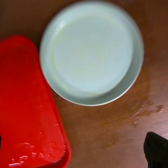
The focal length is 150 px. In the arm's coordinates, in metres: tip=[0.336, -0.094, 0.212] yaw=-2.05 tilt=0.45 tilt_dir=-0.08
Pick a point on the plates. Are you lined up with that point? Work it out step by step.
Plates: at (92, 51)
Where the gripper would land: (91, 100)
Gap right in the picture ≈ 0.001 m
Gap up in the picture ≈ 0.096 m
Picture right, in the arm's axes = (cos(yaw), sin(yaw)) = (cos(-2.05), sin(-2.05)) = (-0.461, -0.887)
Picture up, in the arm's axes = (-sin(yaw), cos(yaw)) = (0.887, -0.461)
Move = gap right · picture right + gap up · picture up = 0.001 · (-0.461, -0.887) + 0.096 · (0.887, -0.461) = (0.085, -0.045) m
New position = tip + move = (0.336, -0.094) + (0.085, -0.045) = (0.421, -0.139) m
Distance to move = √(0.085² + (-0.045)²) = 0.096 m
Lined up (within 0.02 m)? 0.096 ≥ 0.02, so no
